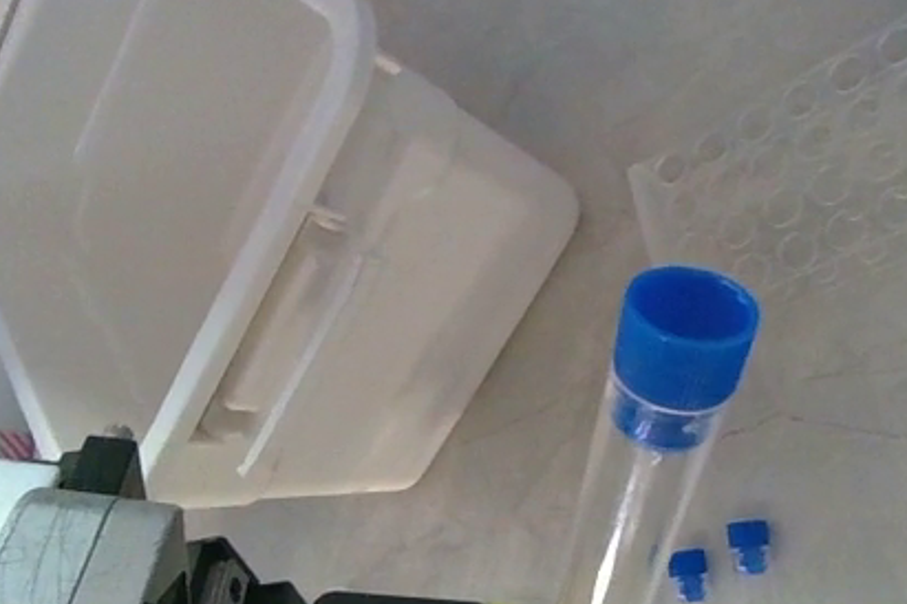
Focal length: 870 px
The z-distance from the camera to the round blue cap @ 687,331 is 3.9 inches.
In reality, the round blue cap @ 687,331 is 0.6 inches wide.
